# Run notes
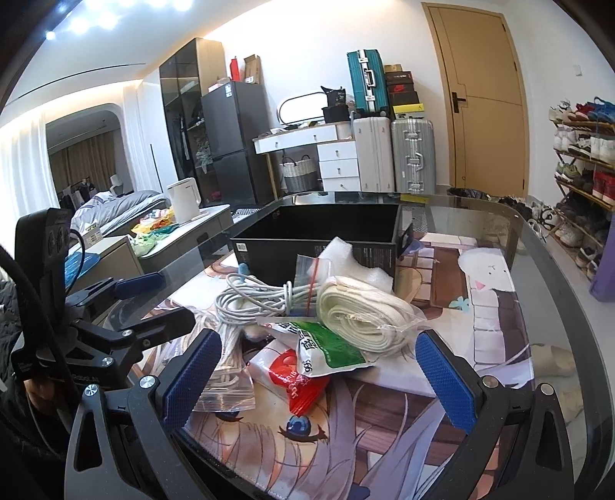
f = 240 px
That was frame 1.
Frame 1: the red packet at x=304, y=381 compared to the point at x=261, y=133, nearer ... the red packet at x=304, y=381
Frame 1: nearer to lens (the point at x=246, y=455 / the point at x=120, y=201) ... the point at x=246, y=455
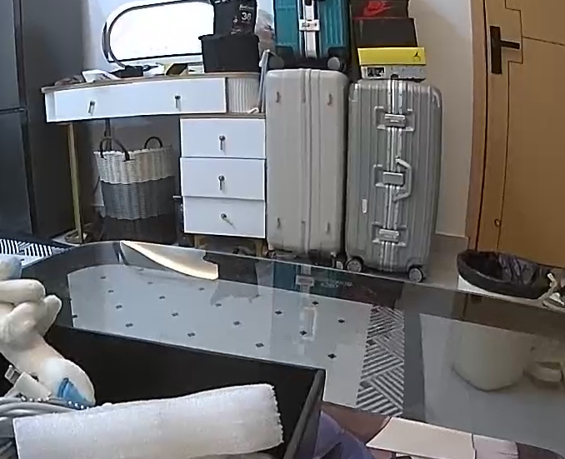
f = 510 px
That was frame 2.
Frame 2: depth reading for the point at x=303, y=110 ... 6 feet
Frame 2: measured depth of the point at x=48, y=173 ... 7 feet
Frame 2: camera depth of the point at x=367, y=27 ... 6 feet
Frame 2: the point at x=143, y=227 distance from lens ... 7 feet
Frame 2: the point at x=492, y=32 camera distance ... 7 feet
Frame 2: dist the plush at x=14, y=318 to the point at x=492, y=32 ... 8 feet
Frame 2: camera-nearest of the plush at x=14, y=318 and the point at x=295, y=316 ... the plush at x=14, y=318
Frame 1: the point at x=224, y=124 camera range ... 6 feet
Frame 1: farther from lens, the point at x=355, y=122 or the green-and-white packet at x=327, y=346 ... the point at x=355, y=122
